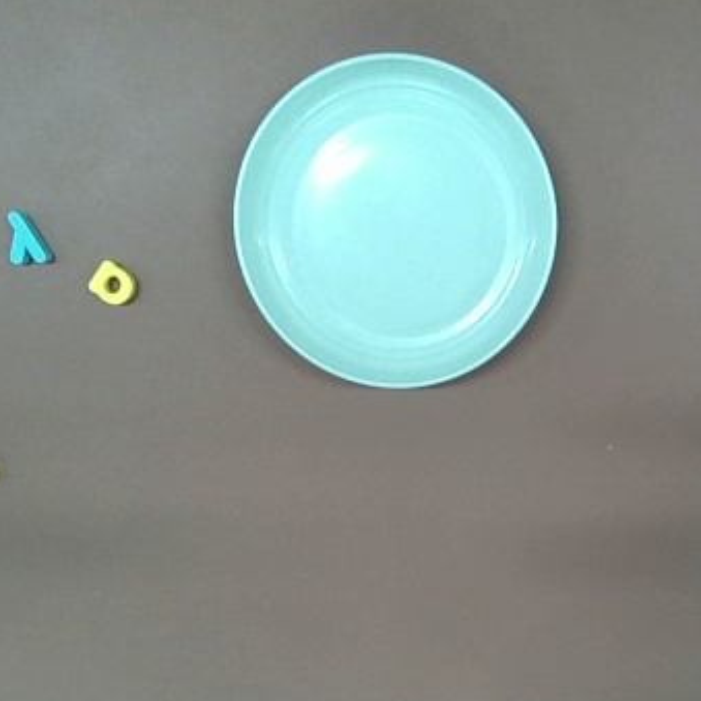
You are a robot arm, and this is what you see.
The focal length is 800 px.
1. Verify: width of the blue plate at pixel (395, 226) > 30 cm?
[a] Yes [b] No
[b]
